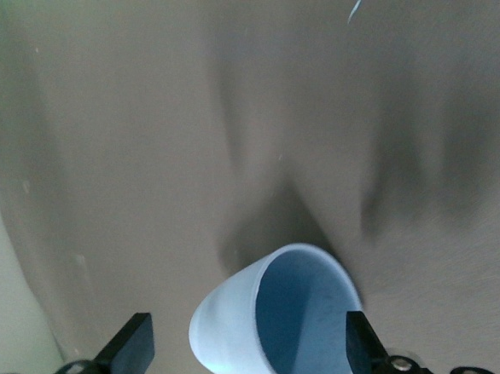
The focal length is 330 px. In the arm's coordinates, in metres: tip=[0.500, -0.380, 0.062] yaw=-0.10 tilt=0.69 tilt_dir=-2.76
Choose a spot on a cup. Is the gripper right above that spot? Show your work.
Cup: pixel (243, 328)
Going straight down, the gripper lands at: (250, 332)
Error right in the image ~ 0.004 m
Error up in the image ~ 0.011 m
Image right, in the arm's axes = (cos(yaw), sin(yaw)) = (cos(-0.10), sin(-0.10)) = (0.995, -0.100)
Image up, in the arm's axes = (-sin(yaw), cos(yaw)) = (0.100, 0.995)
Move = error right * image right + error up * image up = 0.004 * (0.995, -0.100) + 0.011 * (0.100, 0.995) = (0.005, 0.011) m
Goal = tip + move = (0.500, -0.380) + (0.005, 0.011) = (0.505, -0.369) m
Distance to move = sqrt(0.005**2 + 0.011**2) = 0.012 m
Lined up (within 0.02 m)? 0.012 < 0.02, so yes
